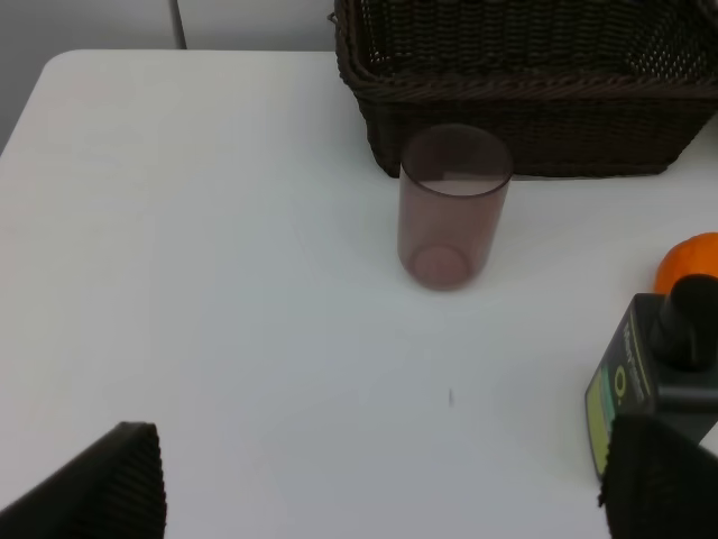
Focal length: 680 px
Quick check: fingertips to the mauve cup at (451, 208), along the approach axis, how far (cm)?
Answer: Around 28.0 centimetres.
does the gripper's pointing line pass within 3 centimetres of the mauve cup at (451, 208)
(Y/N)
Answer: N.
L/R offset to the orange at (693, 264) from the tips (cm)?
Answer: Right: 20.4 centimetres.
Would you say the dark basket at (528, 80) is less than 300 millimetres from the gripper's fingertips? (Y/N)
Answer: N.
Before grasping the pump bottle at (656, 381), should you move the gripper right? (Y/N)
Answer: Y.
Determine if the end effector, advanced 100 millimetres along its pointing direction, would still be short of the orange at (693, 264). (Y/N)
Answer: Y.
